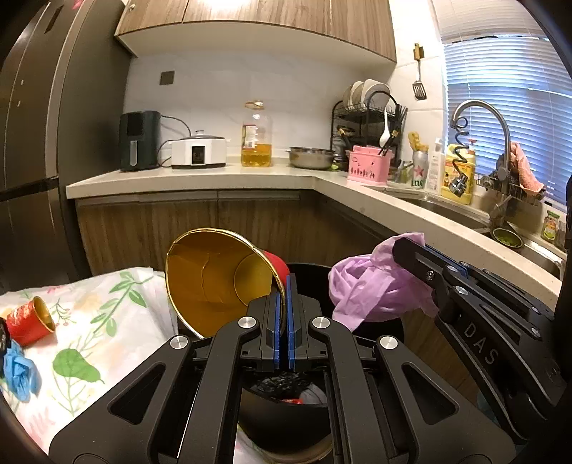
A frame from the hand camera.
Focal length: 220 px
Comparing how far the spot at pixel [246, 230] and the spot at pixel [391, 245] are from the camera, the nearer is the spot at pixel [391, 245].
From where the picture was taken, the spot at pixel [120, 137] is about 784 millimeters away.
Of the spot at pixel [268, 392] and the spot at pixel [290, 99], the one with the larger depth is the spot at pixel [290, 99].
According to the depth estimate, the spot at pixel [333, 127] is 1300 millimeters from the camera.
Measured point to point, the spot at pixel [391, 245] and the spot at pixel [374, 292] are 35 millimeters apart.
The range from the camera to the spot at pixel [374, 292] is 135 millimeters.
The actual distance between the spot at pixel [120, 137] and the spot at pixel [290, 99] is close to 1001 millimeters.
